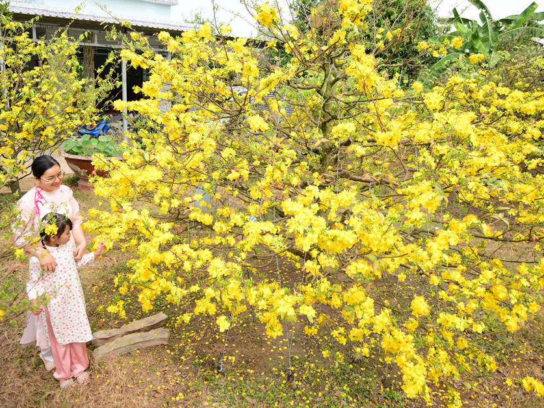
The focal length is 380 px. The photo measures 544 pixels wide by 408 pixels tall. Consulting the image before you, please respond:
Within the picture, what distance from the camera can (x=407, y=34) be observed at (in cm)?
333

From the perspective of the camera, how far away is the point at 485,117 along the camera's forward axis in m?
3.24

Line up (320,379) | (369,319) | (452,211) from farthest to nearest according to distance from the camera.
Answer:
(452,211)
(320,379)
(369,319)

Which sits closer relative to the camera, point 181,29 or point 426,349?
point 426,349

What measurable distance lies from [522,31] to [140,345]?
9.87 m

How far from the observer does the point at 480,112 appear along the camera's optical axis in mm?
3428

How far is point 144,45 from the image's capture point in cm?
323

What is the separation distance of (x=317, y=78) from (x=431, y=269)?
1.96 meters

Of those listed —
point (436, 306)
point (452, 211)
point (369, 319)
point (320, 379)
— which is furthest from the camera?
point (452, 211)

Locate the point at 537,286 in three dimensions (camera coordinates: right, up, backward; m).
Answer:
(1.55, -0.49, -2.31)

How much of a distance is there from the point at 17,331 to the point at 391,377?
3.30 metres

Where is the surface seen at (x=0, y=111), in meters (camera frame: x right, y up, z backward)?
(-3.78, 1.29, -5.03)

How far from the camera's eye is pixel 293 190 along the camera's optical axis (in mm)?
2788

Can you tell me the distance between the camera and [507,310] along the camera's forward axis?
2.26 metres

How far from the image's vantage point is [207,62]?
331 centimetres

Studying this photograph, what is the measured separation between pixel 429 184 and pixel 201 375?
221cm

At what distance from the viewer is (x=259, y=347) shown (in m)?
3.35

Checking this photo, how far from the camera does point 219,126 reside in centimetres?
254

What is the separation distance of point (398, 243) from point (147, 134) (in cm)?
260

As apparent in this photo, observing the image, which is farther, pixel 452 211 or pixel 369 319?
pixel 452 211

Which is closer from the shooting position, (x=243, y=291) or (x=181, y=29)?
(x=243, y=291)

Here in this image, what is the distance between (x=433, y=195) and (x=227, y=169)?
146 cm

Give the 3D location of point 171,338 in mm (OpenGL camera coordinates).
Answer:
(-914, -1218, -3356)
